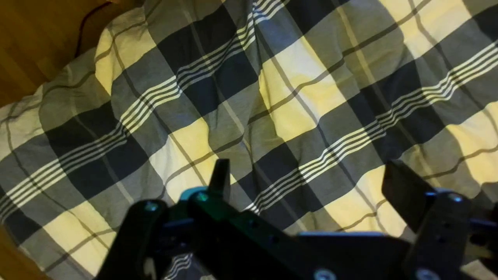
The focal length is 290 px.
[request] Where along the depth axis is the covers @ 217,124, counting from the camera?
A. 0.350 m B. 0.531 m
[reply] B
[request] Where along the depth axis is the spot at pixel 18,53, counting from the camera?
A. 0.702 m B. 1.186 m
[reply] B
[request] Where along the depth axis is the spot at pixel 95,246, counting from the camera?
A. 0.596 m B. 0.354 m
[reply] A
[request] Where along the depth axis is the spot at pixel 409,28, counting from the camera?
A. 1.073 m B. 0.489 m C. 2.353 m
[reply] B
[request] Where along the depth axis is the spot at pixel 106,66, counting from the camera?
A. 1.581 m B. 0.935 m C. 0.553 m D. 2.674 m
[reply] C
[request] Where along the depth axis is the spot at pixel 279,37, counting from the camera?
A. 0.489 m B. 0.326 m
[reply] A
